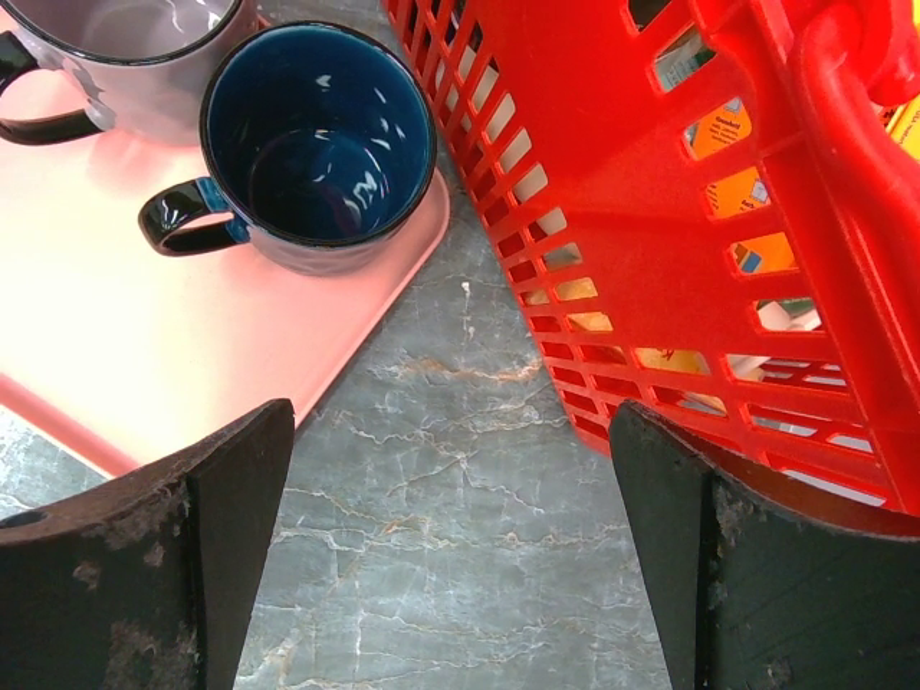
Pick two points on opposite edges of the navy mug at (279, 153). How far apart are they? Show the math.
Actual size ≈ 8.4 cm
Endpoints: (201, 111), (405, 220)
Apparent size = √((405 - 201)² + (220 - 111)²) = 231 px
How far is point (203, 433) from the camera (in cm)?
27.5
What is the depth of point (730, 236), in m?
0.136
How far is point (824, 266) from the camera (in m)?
0.102
